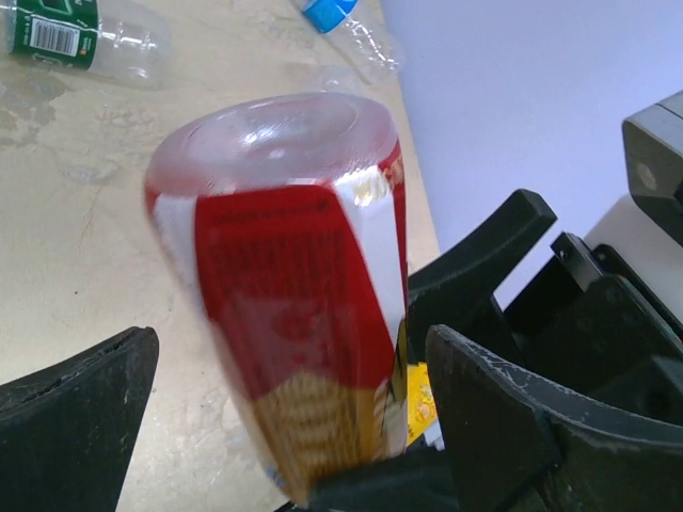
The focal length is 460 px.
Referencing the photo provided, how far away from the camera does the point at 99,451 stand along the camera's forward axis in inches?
4.11

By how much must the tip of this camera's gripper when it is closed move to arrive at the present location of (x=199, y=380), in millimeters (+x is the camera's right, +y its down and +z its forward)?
(-118, 92, 276)

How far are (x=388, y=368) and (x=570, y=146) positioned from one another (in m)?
0.574

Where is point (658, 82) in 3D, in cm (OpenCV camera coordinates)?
(35.5, -19.4, 53.5)

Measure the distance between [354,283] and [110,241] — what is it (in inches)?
13.47

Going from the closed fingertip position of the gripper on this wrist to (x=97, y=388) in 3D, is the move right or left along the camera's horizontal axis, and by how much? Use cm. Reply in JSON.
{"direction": "left", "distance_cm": 4.0}

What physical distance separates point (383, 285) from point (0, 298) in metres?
0.338

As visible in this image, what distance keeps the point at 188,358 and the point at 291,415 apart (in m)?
0.312

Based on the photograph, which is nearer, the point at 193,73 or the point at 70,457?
the point at 70,457

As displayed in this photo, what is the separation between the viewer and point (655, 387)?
0.133 meters

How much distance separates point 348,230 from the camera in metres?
0.103

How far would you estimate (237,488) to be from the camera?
1.422 ft

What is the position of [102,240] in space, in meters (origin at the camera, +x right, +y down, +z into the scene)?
(-0.206, -0.013, 0.382)

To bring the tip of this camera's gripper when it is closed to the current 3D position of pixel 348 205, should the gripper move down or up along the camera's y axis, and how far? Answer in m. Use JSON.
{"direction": "up", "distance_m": 0.036}

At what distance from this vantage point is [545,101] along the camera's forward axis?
0.619m

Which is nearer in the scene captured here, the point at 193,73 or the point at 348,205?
the point at 348,205

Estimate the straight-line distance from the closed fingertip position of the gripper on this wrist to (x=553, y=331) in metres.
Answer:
0.103

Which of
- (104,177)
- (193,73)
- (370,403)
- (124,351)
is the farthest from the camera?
(193,73)

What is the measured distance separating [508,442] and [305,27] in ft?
1.986

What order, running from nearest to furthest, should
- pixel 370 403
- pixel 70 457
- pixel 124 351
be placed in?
pixel 70 457 → pixel 124 351 → pixel 370 403

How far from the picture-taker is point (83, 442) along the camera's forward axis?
3.81 inches

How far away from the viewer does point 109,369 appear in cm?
10.9

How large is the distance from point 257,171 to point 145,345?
0.227 feet

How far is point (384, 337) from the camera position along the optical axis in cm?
13.0

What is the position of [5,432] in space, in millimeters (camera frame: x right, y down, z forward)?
(-55, 29, 71)

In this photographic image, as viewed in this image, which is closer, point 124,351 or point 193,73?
point 124,351

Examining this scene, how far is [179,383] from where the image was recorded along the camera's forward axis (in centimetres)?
41.0
